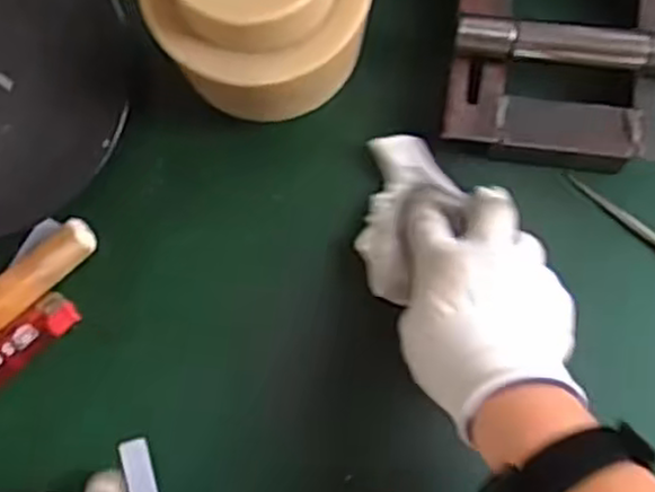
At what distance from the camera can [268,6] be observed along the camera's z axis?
379 mm

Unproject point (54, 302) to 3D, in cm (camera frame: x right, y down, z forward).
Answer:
(-15.5, 3.3, 46.8)

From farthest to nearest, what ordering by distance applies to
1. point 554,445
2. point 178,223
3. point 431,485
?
point 178,223
point 431,485
point 554,445

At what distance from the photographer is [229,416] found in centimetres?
48.1

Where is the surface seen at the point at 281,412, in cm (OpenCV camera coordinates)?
(-2.7, 9.8, 47.8)

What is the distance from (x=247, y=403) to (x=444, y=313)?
0.151 meters

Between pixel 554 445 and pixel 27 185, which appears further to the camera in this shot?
pixel 27 185

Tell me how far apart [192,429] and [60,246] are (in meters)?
0.129

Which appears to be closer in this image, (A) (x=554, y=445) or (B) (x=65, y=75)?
(A) (x=554, y=445)

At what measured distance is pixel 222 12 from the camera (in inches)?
14.89

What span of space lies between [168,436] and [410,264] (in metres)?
0.176

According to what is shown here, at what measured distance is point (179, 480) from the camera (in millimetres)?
471

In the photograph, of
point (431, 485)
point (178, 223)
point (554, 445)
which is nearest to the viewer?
point (554, 445)

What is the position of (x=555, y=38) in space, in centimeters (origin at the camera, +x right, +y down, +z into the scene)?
(12.5, -11.3, 45.0)

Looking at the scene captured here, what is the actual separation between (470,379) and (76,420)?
0.243 metres

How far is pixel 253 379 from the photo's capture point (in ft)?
1.591

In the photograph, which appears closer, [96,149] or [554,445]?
[554,445]

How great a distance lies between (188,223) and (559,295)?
0.221 metres

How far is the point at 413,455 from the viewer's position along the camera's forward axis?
1.491 ft

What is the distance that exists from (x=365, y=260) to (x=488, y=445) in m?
0.139

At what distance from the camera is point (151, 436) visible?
47.8 cm

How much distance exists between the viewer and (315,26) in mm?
405

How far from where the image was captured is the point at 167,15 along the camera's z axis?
0.410 m
